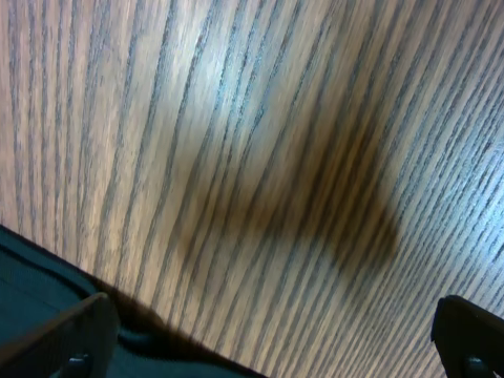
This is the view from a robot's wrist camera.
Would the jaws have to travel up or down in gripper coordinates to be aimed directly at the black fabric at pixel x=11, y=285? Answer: It's down in the gripper's frame.
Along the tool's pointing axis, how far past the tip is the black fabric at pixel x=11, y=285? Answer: It's 0.044 m.
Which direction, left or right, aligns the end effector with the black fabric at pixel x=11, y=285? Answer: The answer is left.
